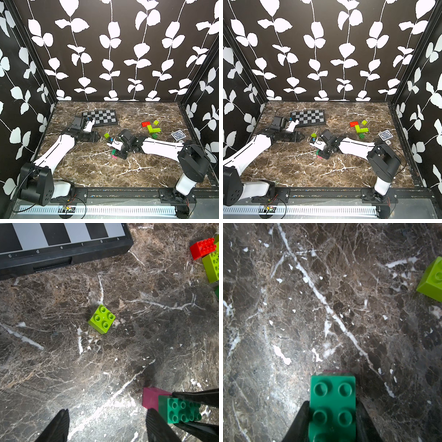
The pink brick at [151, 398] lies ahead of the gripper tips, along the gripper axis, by 10 cm.
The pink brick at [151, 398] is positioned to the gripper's right.
